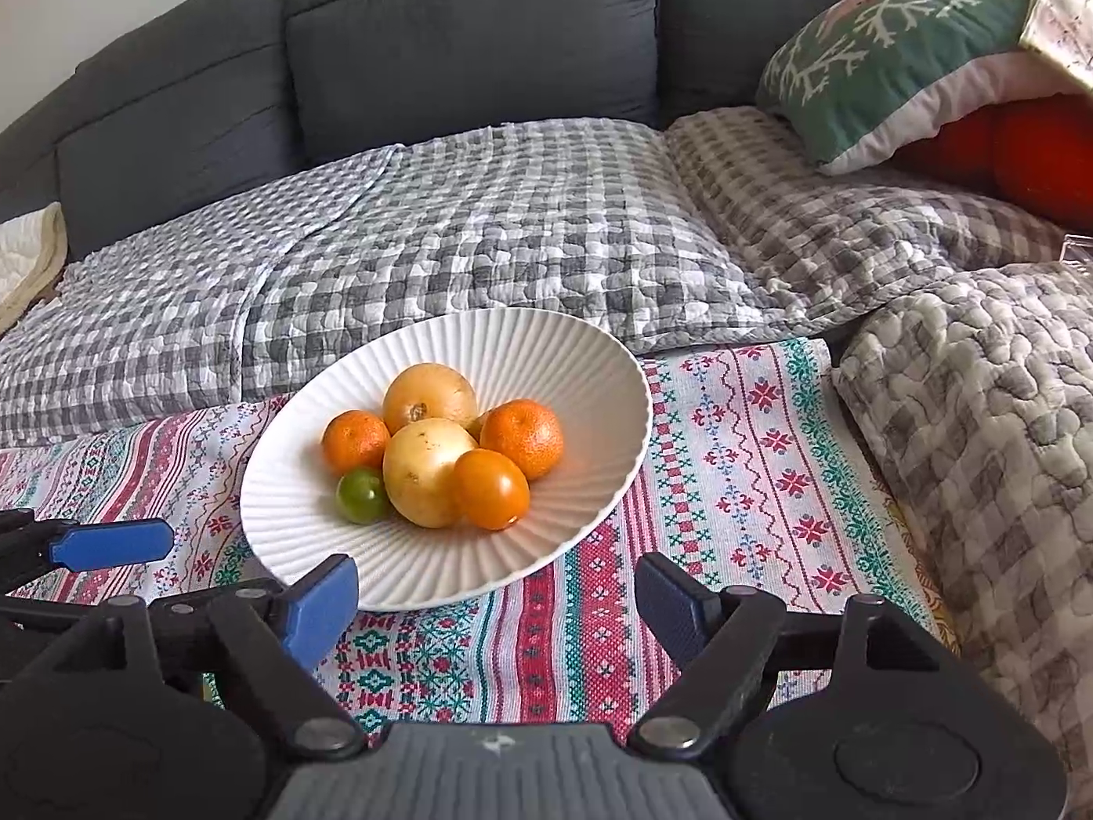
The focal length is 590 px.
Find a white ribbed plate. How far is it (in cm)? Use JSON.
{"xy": [555, 360], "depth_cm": 32.2}
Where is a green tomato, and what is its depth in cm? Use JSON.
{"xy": [359, 495], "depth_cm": 26.9}
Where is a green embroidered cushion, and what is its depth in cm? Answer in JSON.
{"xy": [916, 48], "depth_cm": 25.8}
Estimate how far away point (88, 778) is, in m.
0.040
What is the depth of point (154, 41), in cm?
78.3
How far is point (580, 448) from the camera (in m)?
0.269
